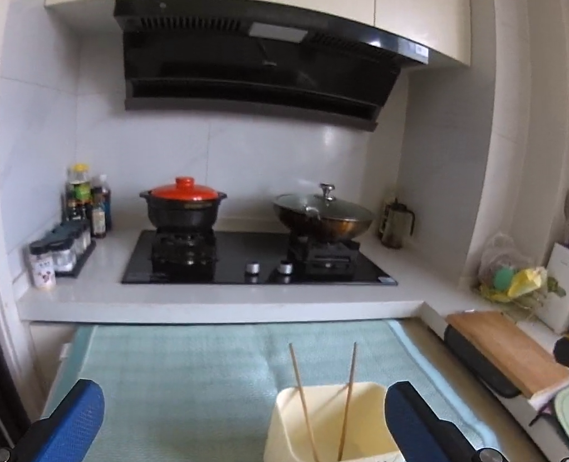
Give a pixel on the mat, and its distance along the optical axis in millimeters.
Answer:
[188,419], 473 millimeters

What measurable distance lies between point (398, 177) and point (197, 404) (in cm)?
123.0

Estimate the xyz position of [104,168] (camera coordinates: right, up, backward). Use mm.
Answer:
(-636, 247, -1109)

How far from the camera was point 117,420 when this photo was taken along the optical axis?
43.6 cm

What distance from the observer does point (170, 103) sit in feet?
3.414

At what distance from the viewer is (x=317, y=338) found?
749 millimetres

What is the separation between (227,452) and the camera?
42.2cm

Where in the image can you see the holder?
(327, 456)

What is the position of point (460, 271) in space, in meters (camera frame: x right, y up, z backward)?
(0.590, -0.112, -1.036)

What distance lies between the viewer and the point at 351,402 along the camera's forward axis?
0.439 metres

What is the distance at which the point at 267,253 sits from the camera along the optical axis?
3.516 ft

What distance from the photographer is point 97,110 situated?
3.440ft

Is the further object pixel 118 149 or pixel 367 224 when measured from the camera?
pixel 118 149

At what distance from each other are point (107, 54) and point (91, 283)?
834 millimetres

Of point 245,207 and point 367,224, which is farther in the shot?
point 245,207

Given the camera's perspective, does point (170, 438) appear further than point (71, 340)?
No

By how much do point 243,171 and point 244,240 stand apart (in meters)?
0.273

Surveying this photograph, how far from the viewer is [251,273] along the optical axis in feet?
2.899

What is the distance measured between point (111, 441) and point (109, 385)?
0.434 ft
